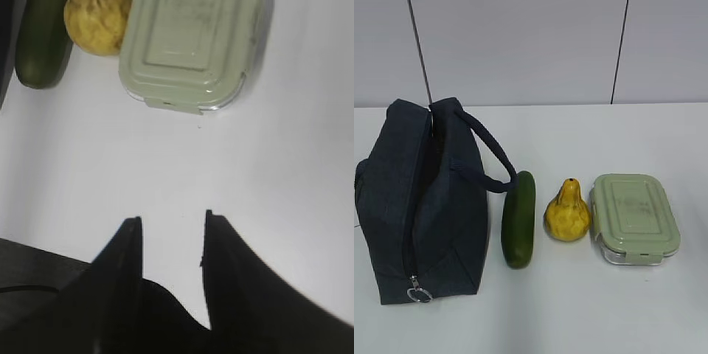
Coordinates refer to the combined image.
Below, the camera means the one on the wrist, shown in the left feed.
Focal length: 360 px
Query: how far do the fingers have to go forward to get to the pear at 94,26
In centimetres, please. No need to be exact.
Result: 23 cm
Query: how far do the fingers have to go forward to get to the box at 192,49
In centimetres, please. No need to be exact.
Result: 18 cm
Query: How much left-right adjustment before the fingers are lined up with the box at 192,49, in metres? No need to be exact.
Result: right by 0.02 m
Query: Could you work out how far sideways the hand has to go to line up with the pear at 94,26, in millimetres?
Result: left by 60 mm
